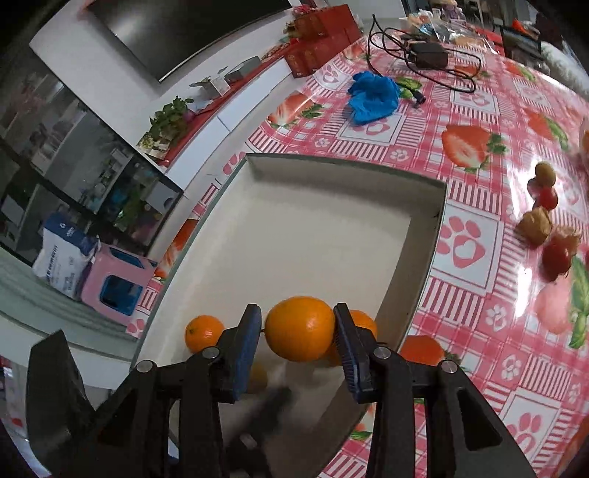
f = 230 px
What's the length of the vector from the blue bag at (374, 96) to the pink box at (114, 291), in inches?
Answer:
approximately 49.4 in
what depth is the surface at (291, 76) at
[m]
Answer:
approximately 1.669 m
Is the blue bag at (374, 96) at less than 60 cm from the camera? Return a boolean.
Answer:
true
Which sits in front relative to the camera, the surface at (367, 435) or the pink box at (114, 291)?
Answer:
the surface at (367, 435)
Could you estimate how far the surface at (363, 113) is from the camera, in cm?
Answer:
approximately 23.8 cm
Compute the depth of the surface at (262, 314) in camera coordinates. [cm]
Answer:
approximately 18.2 cm
